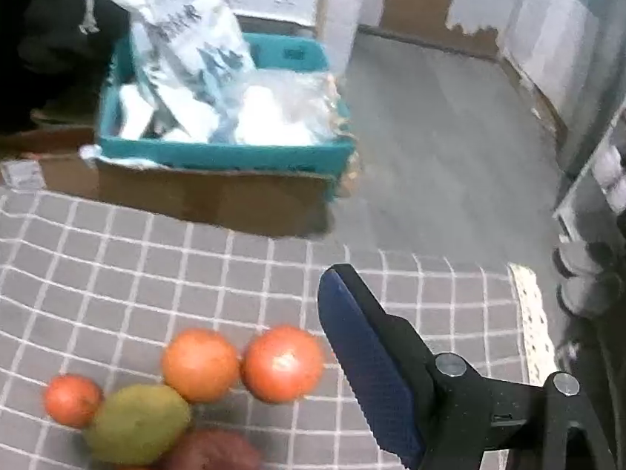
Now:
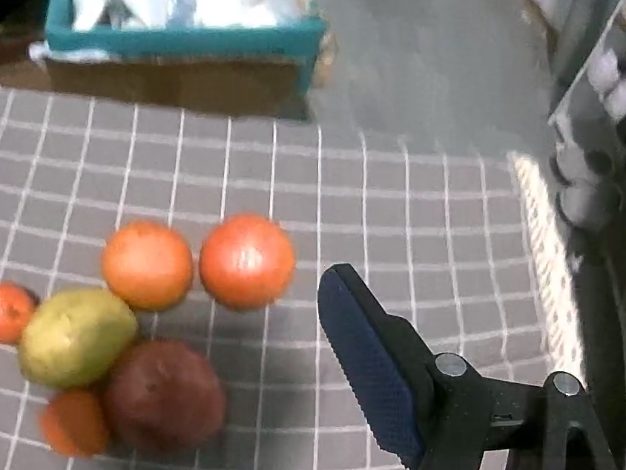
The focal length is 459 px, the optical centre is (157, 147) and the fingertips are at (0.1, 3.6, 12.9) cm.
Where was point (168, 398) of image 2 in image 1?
out of view
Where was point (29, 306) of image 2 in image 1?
[96, 397]
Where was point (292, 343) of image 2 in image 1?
[317, 431]
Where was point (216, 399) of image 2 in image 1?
out of view
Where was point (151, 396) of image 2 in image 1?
out of view
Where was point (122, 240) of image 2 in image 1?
[181, 346]
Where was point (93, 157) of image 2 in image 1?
[150, 267]
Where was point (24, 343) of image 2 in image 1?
[91, 428]
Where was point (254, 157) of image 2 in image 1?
[289, 273]
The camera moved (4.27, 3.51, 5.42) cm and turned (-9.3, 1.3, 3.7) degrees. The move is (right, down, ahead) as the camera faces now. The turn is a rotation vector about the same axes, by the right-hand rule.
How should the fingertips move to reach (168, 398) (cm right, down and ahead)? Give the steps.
Match in image 1: out of view, so can't triangulate
Depth ~ 22.8 cm
Right of the camera ~ 0.6 cm
Down from the camera ~ 13.9 cm
From the fingertips = (right, down, depth) - fingertips = (0.6, 13.9, 22.8) - (0.1, 3.6, 12.9) = (0.5, 10.3, 9.9) cm
Between the fingers? no
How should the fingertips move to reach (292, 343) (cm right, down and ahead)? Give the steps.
Match in image 1: (317, 431)
Lens distortion: too large to triangulate
Depth ~ 29.8 cm
Right of the camera ~ 9.7 cm
Down from the camera ~ 14.0 cm
From the fingertips = (right, down, depth) - fingertips = (9.7, 14.0, 29.8) - (0.1, 3.6, 12.9) = (9.6, 10.4, 16.9) cm
Between the fingers? no
